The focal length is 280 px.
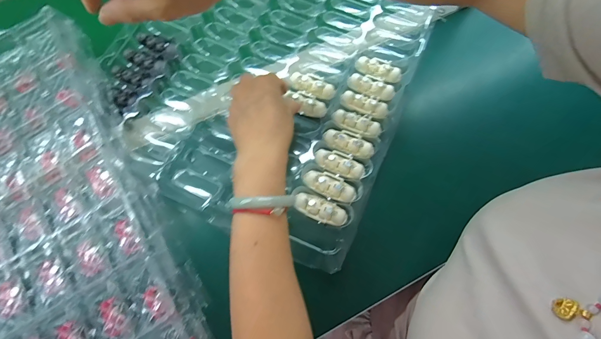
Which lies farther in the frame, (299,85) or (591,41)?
(299,85)

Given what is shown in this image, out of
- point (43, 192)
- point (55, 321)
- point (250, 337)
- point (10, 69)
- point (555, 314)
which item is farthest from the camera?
point (10, 69)

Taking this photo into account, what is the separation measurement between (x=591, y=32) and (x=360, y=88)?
0.23m

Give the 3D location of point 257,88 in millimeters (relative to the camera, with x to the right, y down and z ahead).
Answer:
(-42, -79, 276)

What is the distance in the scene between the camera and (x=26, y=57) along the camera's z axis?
1.153ft

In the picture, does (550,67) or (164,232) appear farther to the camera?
(164,232)

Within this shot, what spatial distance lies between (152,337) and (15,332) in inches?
5.63

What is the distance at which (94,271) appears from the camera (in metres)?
0.29

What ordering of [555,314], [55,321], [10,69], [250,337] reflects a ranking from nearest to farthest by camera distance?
[555,314] < [250,337] < [55,321] < [10,69]

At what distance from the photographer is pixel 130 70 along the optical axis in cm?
38.4

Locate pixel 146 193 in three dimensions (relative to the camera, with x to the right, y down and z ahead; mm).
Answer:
(-170, 26, 311)

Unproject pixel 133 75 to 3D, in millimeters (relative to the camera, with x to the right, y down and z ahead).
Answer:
(-226, -127, 382)

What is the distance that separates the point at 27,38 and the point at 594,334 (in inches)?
23.29

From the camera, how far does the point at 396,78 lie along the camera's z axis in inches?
15.59

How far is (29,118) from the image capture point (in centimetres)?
32.7

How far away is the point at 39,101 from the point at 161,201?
0.19 meters

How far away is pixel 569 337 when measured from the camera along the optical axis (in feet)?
0.50

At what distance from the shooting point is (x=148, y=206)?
30.6 cm

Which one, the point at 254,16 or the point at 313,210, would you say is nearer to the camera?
the point at 313,210

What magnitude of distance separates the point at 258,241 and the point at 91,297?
198 mm

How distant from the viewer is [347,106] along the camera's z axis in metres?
0.38

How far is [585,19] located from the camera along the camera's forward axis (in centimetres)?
17.7

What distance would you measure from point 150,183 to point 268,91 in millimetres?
172
